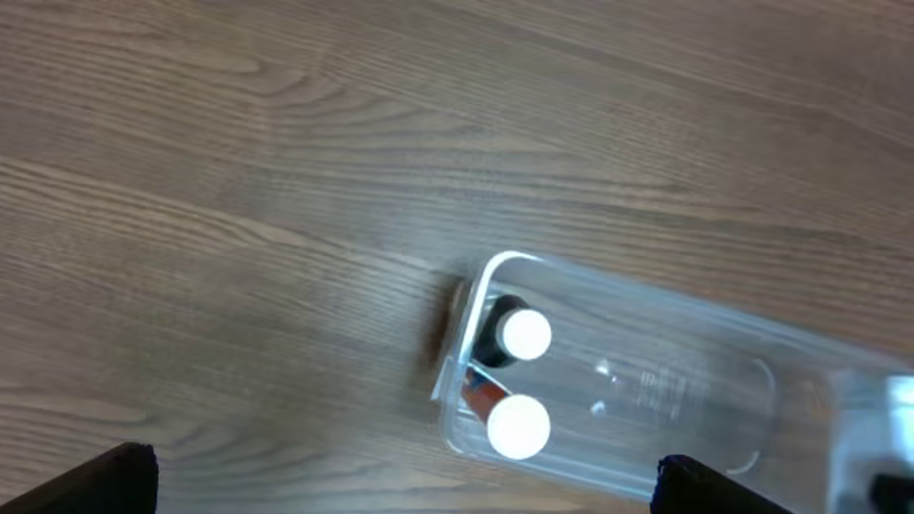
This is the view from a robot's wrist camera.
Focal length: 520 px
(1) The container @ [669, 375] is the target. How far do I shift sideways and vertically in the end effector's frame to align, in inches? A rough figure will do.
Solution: Right by 9 in, down by 7 in.
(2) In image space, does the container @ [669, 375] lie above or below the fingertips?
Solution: Above.
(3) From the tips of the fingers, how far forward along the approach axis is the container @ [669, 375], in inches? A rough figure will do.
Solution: 12 in.
